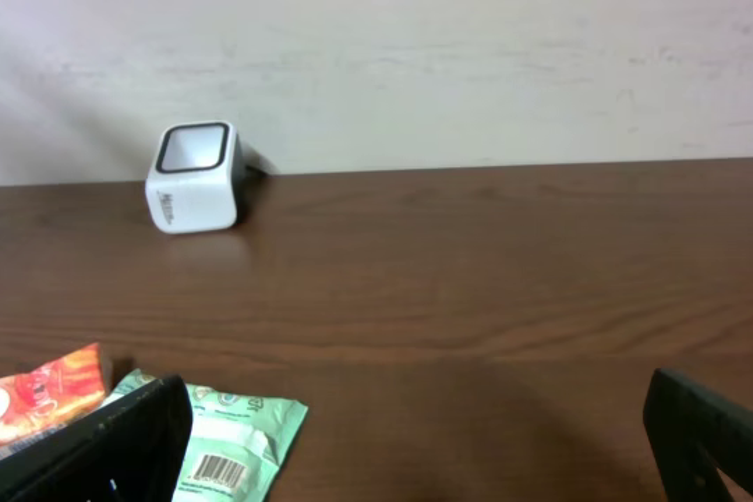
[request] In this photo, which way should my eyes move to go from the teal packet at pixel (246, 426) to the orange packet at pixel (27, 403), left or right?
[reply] left
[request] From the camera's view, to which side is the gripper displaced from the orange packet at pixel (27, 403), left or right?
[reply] right
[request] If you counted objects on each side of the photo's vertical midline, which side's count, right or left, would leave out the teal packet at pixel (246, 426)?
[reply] right
